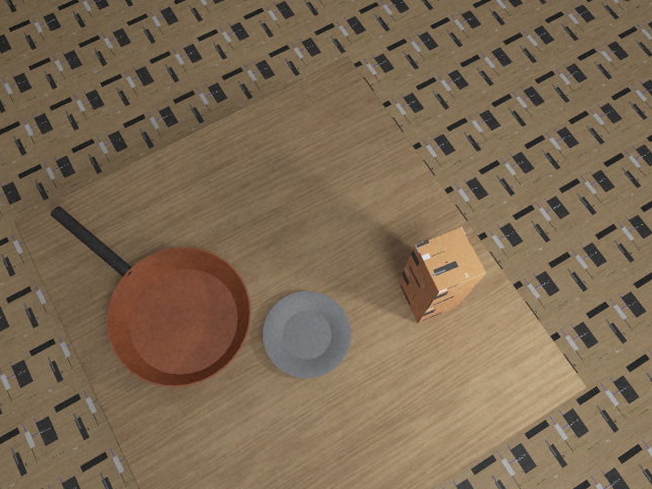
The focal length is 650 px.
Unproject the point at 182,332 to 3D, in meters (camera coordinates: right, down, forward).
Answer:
(-0.245, 0.151, 1.103)

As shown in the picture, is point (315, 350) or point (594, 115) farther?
point (594, 115)

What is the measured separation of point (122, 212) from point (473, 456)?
74.4 cm

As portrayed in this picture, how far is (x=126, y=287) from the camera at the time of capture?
43.34 inches

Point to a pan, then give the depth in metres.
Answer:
(172, 311), 1.116 metres

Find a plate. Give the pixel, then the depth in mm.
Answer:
(307, 334), 1107 mm

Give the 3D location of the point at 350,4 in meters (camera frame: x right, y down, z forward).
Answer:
(0.096, -0.928, 2.501)

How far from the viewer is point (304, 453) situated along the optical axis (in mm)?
1044

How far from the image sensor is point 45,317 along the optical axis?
2.050 meters

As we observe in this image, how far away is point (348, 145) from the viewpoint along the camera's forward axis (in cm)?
124.0

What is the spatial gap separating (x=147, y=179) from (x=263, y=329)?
0.366 metres

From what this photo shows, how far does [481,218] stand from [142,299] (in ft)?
4.554

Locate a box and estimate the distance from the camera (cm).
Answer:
[440, 274], 94.7 cm

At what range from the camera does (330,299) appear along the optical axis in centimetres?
112.0

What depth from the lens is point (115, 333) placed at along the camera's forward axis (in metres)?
1.070

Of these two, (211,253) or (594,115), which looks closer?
(211,253)

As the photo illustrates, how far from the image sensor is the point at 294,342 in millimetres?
1102

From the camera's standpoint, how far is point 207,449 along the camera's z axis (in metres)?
1.042

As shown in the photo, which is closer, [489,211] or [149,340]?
[149,340]

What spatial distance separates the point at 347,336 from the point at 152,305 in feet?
1.128
